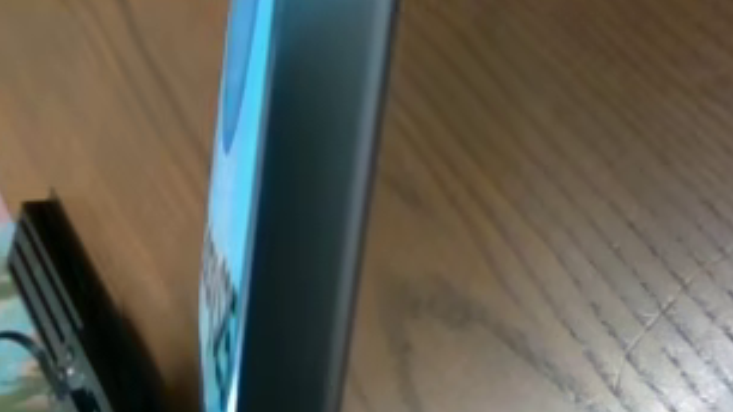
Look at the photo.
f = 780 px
How far into the scene is the point at (x=413, y=238), counting from the camera?
1) 17.8 centimetres
2) 27.3 centimetres
2
How far into the scene is the point at (x=487, y=3), counting from the camera?
1) 13.1 centimetres
2) 24.6 centimetres
3) 6.9 centimetres
4) 3.7 centimetres
2
How far into the scene is the point at (x=604, y=298), counting from the camera?
1) 22.6 centimetres
2) 12.5 centimetres
1
